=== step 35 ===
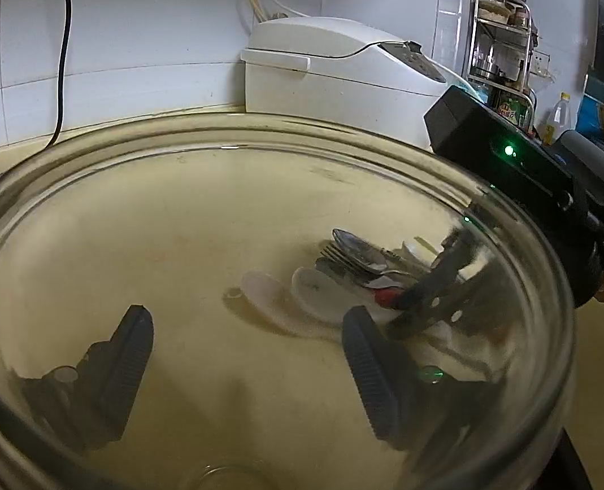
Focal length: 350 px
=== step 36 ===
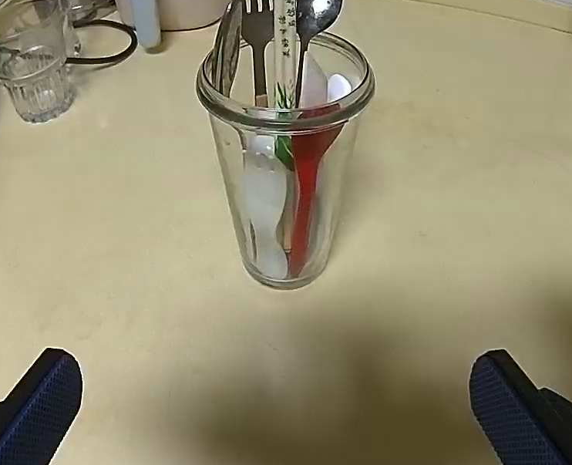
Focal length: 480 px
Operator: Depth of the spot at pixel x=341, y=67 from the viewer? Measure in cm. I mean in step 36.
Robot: 22.4 cm or so.
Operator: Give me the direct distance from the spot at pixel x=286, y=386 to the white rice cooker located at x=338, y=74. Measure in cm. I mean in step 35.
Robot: 37.5 cm or so.
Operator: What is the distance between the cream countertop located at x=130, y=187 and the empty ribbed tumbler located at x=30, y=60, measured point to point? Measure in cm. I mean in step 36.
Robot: Best guess: 16.7 cm.
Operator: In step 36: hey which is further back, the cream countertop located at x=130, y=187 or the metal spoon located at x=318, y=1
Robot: The cream countertop, it's more distant.
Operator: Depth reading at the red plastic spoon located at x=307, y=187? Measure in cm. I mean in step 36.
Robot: 24.3 cm.
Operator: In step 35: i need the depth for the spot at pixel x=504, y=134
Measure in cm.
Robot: The camera is 11.0 cm from the spot at pixel x=504, y=134.
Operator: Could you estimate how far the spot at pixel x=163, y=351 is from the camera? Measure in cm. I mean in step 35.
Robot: The spot at pixel x=163, y=351 sits about 19.0 cm away.
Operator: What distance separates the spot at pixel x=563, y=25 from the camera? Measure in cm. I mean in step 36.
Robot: Its depth is about 57.5 cm.
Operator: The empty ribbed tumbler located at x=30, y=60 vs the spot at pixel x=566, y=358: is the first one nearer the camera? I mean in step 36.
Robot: No
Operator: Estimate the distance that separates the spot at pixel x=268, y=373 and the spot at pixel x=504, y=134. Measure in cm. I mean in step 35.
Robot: Around 17.1 cm, point to point.
